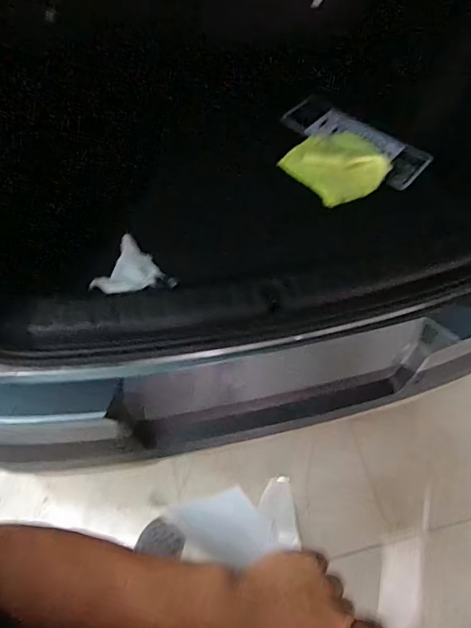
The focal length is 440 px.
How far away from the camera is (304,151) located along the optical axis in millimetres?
1044

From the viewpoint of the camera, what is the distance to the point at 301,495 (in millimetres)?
1324

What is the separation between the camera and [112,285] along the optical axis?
853 millimetres

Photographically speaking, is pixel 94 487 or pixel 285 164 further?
pixel 94 487

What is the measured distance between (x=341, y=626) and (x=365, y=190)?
2.924 ft

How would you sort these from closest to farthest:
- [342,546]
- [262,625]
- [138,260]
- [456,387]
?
[262,625] < [138,260] < [342,546] < [456,387]

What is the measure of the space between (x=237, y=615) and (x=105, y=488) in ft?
3.734

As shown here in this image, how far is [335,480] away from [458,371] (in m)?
0.547

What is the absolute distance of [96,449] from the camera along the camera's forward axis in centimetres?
95.7

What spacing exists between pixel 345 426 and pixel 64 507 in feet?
2.915

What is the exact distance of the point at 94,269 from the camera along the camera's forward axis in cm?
91.5

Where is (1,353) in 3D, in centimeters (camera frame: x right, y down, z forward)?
(-41.0, 6.9, 77.5)

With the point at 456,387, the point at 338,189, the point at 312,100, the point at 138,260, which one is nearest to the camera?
the point at 138,260

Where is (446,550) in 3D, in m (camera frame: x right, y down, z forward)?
(0.624, 0.699, 1.302)

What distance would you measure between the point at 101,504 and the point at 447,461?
3.675ft

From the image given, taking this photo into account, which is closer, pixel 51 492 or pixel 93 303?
pixel 93 303

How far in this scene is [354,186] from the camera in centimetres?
101.1

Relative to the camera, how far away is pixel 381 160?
0.995 metres

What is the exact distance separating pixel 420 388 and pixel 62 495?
41.70 inches

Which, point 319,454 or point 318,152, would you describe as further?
point 319,454

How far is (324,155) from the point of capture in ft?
3.355

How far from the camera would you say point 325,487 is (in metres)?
1.352

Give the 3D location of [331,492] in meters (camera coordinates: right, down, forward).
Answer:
(0.293, 0.546, 1.353)
